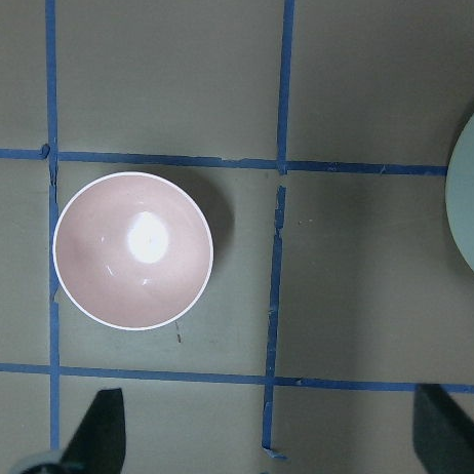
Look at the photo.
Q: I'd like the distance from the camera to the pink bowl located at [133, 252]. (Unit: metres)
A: About 0.507 m.
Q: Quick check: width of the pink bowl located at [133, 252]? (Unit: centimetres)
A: About 15.2 cm.
